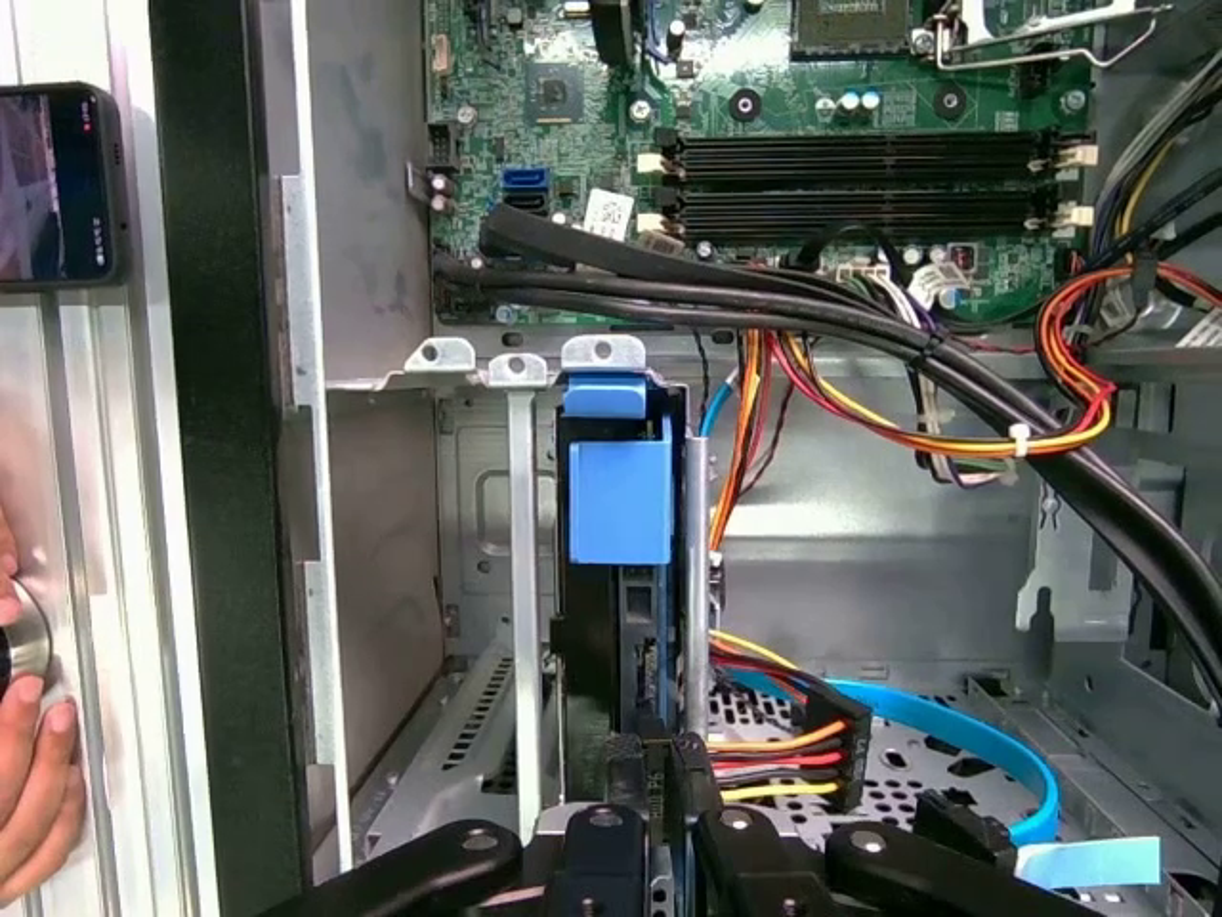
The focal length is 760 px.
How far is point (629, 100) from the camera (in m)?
0.284
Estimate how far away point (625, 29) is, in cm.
23.3
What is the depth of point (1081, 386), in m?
0.238
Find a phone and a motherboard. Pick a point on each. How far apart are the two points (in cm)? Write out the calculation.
Phone: pixel (62, 151), depth ≈ 30.4 cm
Motherboard: pixel (757, 128), depth ≈ 28.2 cm
Offset in the image plane ≈ 27.9 cm
Depth offset = 30.4 − 28.2 = 2.2 cm
Straight-line distance = √(offset in the image plane² + depth offset²) = √(27.9² + 2.2²) = 28.0 cm
